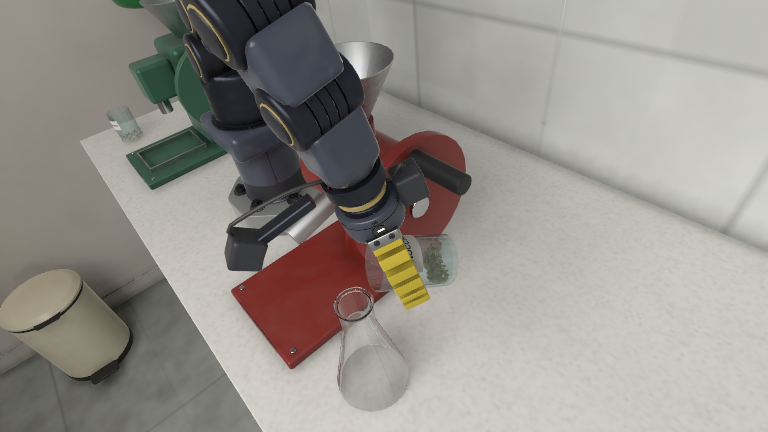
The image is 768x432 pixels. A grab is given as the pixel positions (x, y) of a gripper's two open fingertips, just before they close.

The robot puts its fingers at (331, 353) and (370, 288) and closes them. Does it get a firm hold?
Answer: Yes

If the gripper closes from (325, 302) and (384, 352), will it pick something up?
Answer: Yes

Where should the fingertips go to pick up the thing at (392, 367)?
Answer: [[331, 341], [391, 323]]

